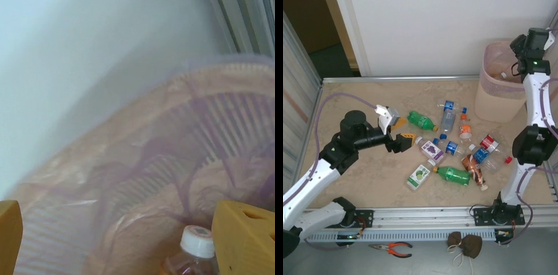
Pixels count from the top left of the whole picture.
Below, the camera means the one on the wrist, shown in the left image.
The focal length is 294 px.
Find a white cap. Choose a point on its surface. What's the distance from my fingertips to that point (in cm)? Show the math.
Where the fingertips would meet: pixel (117, 214), depth ≈ 9.4 cm
White cap: pixel (195, 243), depth ≈ 25.8 cm
Forward = object depth - fingertip depth = 25.8 - 9.4 = 16.4 cm
Right of the fingertips ≈ 7.0 cm
Down from the fingertips ≈ 8.5 cm
Total distance = √(forward² + right² + down²) = √(16.4² + 7.0² + 8.5²) = 19.8 cm
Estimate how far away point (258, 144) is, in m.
0.209
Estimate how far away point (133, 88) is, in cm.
42.0
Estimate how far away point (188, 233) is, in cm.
26.7
